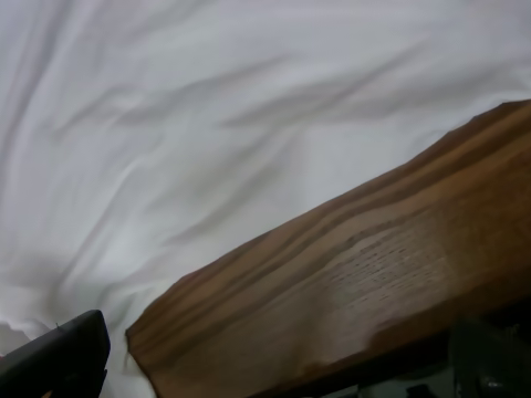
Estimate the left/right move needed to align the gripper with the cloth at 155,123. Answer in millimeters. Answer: left by 84 mm
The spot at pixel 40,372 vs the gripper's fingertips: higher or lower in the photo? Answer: lower
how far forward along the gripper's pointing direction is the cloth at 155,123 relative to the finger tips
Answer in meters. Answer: 0.155 m
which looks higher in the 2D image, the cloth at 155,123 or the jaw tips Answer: the cloth at 155,123
